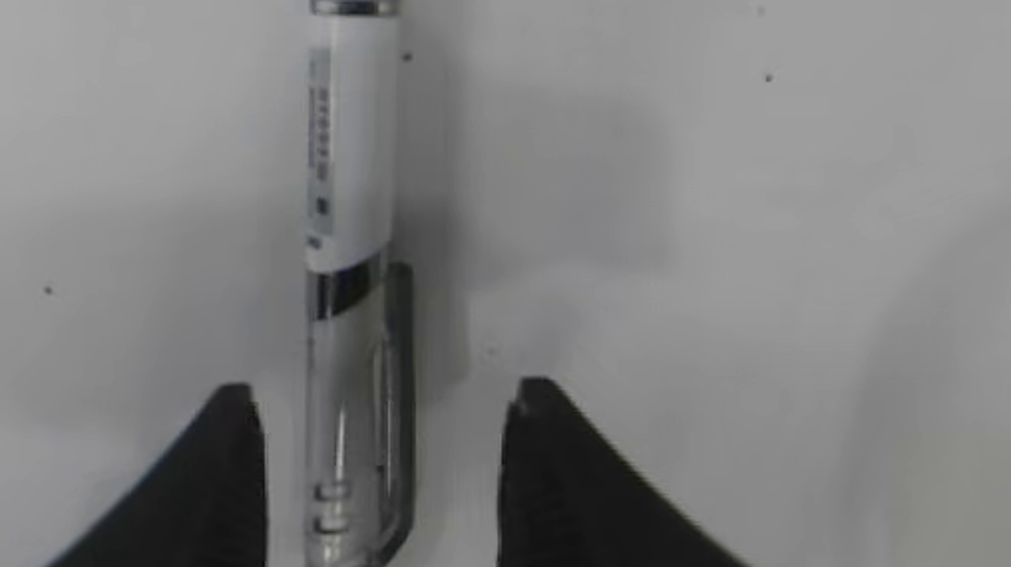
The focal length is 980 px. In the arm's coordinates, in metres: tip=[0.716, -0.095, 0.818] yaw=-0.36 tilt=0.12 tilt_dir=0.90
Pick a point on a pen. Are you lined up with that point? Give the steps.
Pen: at (349, 265)
Spot straight below the gripper: (373, 365)
Error right in the image ≈ -0.003 m
Error up in the image ≈ 0.014 m
Image right, in the arm's axes = (cos(yaw), sin(yaw)) = (cos(-0.36), sin(-0.36)) = (0.936, -0.352)
Image up, in the arm's axes = (-sin(yaw), cos(yaw)) = (0.352, 0.936)
Move = error right × image right + error up × image up = -0.003 × (0.936, -0.352) + 0.014 × (0.352, 0.936) = (0.002, 0.014) m
New position = tip + move = (0.716, -0.095) + (0.002, 0.014) = (0.718, -0.081) m
Length of the move = √(0.002² + 0.014²) = 0.014 m
Lined up (within 0.02 m)? 0.014 < 0.02, so yes
